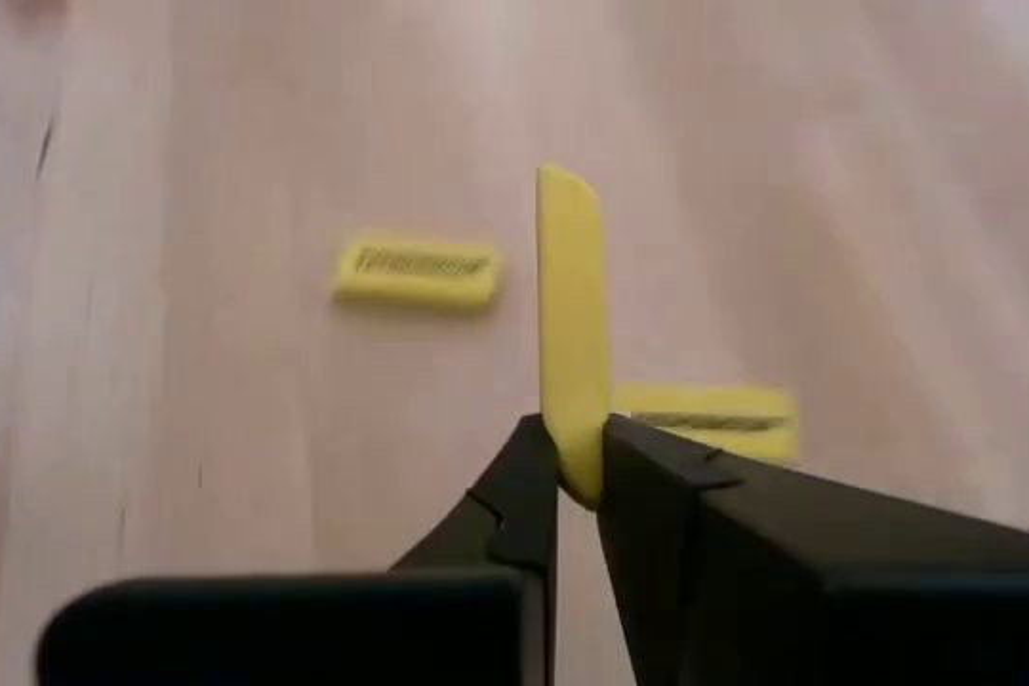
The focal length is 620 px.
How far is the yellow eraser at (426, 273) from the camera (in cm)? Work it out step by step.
Actual span ≈ 5.3 cm
Edge pixels: (337, 266), (499, 280)
Span in the image = √((499 - 337)² + (280 - 266)²) = 163 px
Depth = focal length × actual span / span in the image = 620 × 5.3 / 163 = 20.2 cm
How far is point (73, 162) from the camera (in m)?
0.241
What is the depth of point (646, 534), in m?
0.069
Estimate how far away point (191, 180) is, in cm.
23.4
